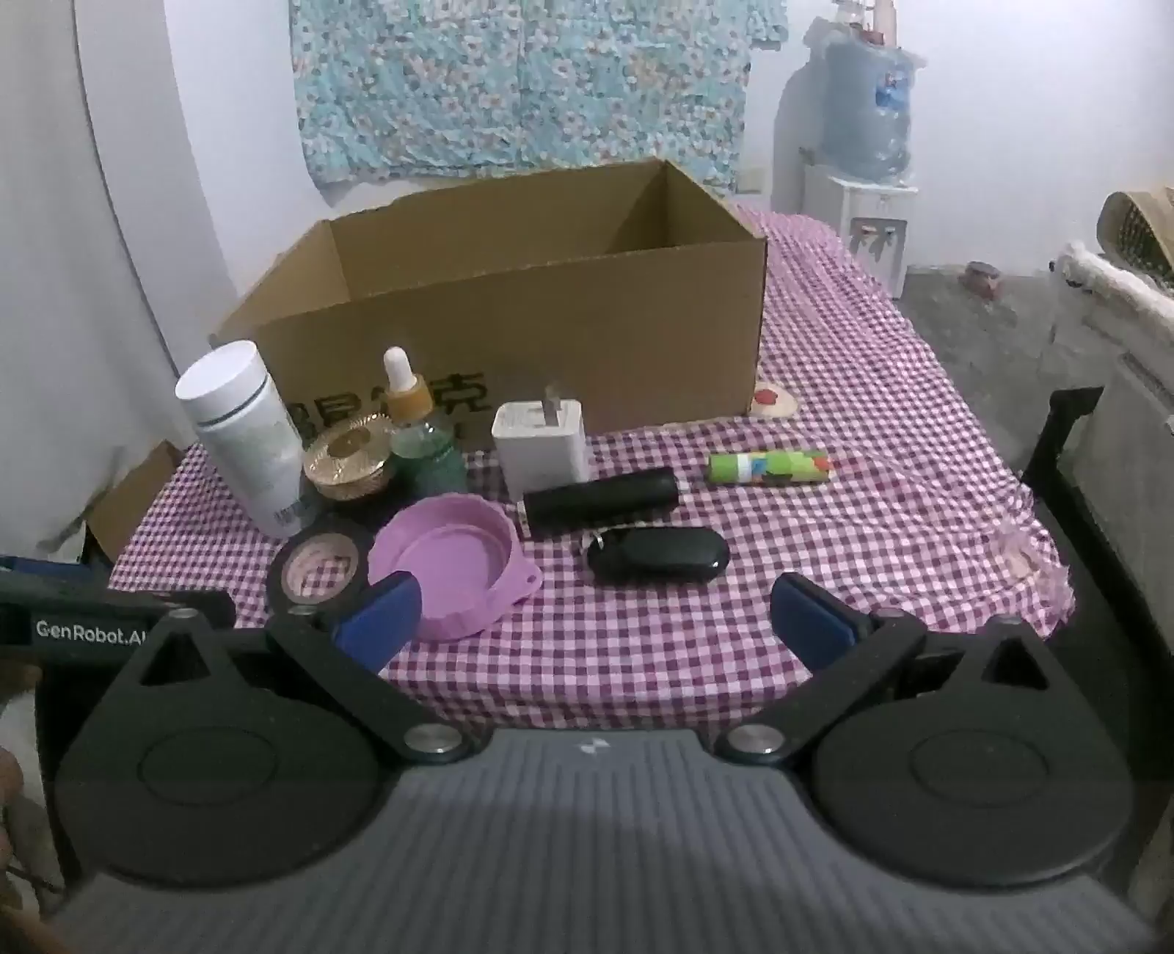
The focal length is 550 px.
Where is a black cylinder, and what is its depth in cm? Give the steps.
Pixel: (599, 503)
Opposite edges: (526, 519), (679, 488)
Span in the image = sqrt((679 - 526)^2 + (519 - 488)^2) = 156 px
Physical span ≈ 9.5 cm
Depth = focal length * physical span / span in the image = 550 * 9.5 / 156 = 33.5 cm
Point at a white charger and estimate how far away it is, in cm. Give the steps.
Pixel: (540, 441)
Opposite edges: (496, 453), (586, 441)
Span in the image = sqrt((586 - 496)^2 + (453 - 441)^2) = 91 px
Physical span ≈ 5.7 cm
Depth = focal length * physical span / span in the image = 550 * 5.7 / 91 = 34.5 cm
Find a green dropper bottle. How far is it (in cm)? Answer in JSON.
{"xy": [419, 434], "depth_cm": 32.8}
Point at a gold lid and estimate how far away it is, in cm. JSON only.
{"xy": [349, 456], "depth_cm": 34.5}
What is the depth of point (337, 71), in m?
1.163
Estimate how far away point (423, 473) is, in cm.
34.2
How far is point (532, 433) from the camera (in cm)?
33.9
